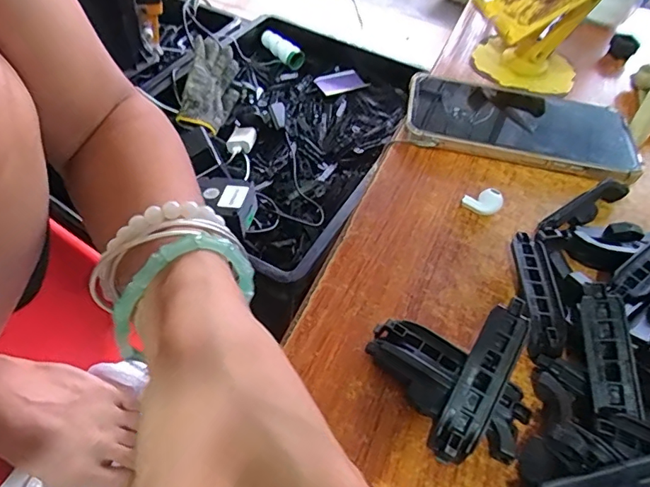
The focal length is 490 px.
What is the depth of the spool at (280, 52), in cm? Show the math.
Endpoints: (261, 34), (303, 64)
Physical size: about 10.7 cm
Size in pixels = sqrt((303 - 261)^2 + (64 - 34)^2) = 52 px
Depth = focal length * physical size / size in pixels = 490 * 10.7 / 52 = 100.8 cm
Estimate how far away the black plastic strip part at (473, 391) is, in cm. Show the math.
Endpoints: (523, 303), (443, 462)
Physical size: about 7.8 cm
Size in pixels = sqrt((523 - 443)^2 + (462 - 303)^2) = 178 px
Depth = focal length * physical size / size in pixels = 490 * 7.8 / 178 = 21.5 cm
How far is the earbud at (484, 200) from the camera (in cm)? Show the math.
Endpoints: (462, 206), (502, 194)
Physical size: about 2.6 cm
Size in pixels = sqrt((502 - 462)^2 + (206 - 194)^2) = 42 px
Depth = focal length * physical size / size in pixels = 490 * 2.6 / 42 = 30.3 cm
